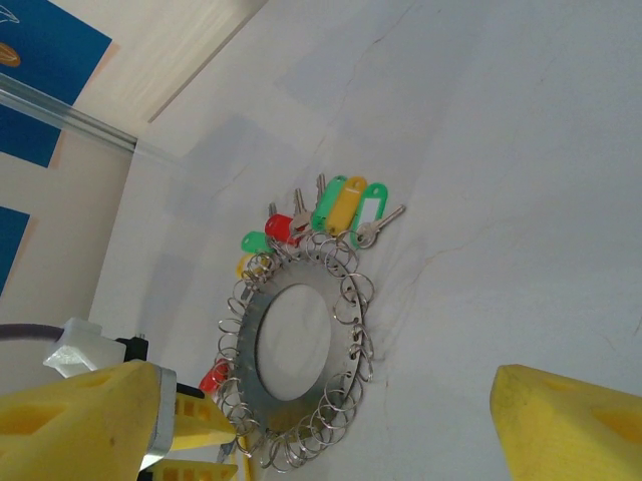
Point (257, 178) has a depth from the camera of 41cm.
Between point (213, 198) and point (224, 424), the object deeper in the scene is point (213, 198).
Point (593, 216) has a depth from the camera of 18cm.
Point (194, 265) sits 46cm from the camera.
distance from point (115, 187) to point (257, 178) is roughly 64cm
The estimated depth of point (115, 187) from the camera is 91cm.
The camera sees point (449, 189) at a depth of 24cm.
